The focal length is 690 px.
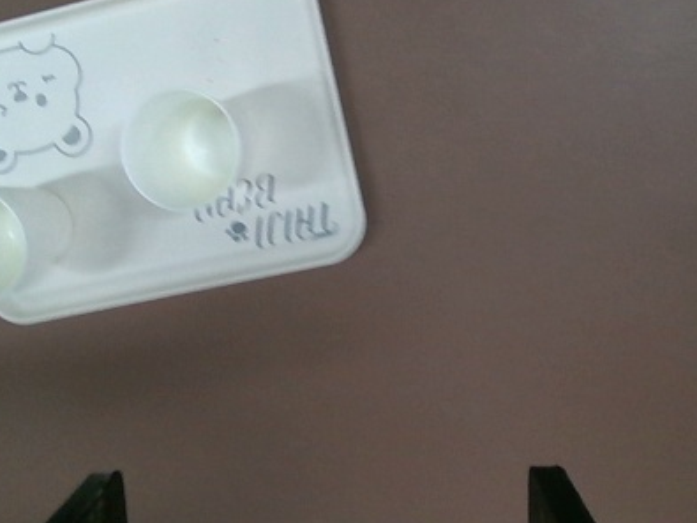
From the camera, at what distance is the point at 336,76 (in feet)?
1.596

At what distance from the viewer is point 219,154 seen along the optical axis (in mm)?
486

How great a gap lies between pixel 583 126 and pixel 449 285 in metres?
0.150

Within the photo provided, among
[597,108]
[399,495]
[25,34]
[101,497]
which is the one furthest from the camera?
[399,495]

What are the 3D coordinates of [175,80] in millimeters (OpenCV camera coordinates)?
(-126, -133, 499)

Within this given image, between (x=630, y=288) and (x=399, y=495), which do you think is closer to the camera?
(x=630, y=288)

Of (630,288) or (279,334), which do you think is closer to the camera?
(630,288)

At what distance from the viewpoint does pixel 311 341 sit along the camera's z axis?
1.749ft

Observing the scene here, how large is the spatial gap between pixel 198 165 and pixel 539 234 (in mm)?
250

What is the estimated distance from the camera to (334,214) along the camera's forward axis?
50.5cm

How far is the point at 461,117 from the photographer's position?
0.482 metres

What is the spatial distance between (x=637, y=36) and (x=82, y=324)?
47.0cm

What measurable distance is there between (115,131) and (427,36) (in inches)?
9.52

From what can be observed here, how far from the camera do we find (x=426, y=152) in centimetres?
49.1

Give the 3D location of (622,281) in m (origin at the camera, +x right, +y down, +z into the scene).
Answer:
(0.201, 0.015, 0.494)

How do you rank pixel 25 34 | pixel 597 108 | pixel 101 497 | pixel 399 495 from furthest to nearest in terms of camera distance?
pixel 399 495 → pixel 25 34 → pixel 597 108 → pixel 101 497

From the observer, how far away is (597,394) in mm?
515

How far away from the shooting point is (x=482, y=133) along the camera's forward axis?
0.483m

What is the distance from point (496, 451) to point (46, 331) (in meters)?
0.370

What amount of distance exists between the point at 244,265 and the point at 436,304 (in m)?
0.148

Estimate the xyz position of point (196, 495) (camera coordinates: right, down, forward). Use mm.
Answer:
(-125, 192, 575)

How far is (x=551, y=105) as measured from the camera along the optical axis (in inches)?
18.61

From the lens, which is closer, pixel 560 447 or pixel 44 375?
pixel 560 447
